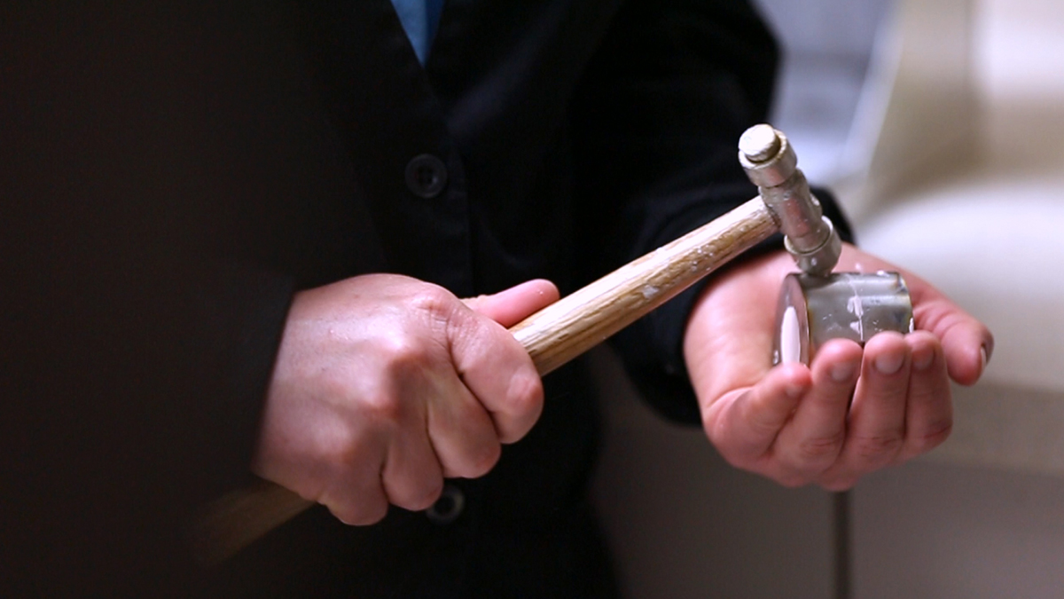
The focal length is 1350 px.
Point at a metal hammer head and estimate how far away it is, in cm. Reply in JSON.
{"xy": [789, 200], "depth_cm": 46.3}
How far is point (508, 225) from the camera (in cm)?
53.6
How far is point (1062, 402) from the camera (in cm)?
57.1
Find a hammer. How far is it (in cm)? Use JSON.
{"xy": [601, 311], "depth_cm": 46.5}
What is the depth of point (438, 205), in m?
0.503
